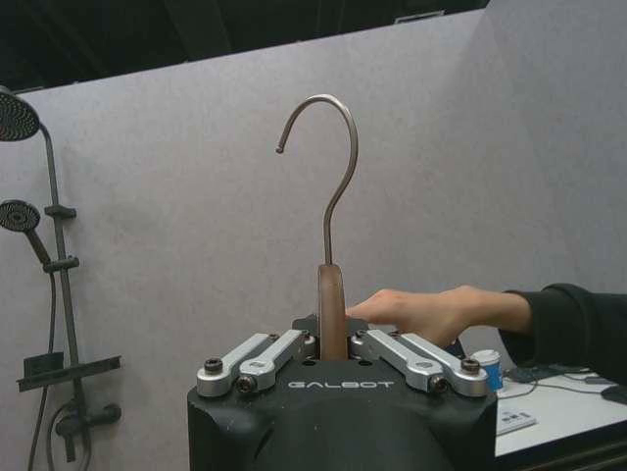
extra camera distance pixel (91, 60) compared to pixel (272, 75): 2.57m.
lens-to-pixel (64, 411) distance: 1.26m.
est. distance pixel (61, 209) to pixel (371, 193): 1.12m.
